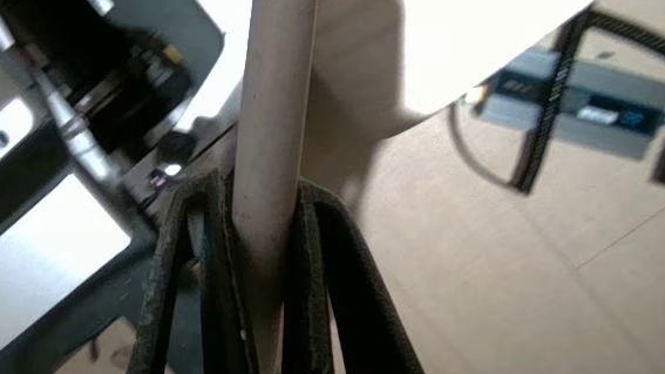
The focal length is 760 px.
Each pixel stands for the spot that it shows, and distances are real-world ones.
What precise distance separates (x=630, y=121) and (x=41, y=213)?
2.861 feet

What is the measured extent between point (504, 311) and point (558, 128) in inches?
10.94

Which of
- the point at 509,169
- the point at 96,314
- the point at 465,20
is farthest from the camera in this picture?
the point at 509,169

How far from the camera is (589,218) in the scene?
1.13 meters

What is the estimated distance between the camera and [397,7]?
0.30 meters

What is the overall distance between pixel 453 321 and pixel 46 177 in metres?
0.86

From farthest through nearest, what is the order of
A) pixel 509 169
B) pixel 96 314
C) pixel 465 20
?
pixel 509 169 > pixel 96 314 > pixel 465 20

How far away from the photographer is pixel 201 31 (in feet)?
2.64

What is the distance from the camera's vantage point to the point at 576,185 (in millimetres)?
1120

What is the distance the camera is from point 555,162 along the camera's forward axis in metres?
1.11

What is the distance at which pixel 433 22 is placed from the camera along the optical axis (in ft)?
0.99

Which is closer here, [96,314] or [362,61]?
[362,61]

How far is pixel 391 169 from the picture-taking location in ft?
3.64

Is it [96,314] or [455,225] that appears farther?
[455,225]

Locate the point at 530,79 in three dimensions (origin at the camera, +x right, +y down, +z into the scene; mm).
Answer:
(248, -139, 1055)

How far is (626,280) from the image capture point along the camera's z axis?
1.16m

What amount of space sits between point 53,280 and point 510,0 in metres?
0.28

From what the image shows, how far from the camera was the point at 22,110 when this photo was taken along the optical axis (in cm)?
40.0

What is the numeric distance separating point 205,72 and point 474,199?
0.47 metres

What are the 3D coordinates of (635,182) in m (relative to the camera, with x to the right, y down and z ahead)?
(0.399, -0.005, 1.120)

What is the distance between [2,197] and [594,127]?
0.86 m

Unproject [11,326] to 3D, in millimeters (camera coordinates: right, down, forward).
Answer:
(-188, 82, 418)
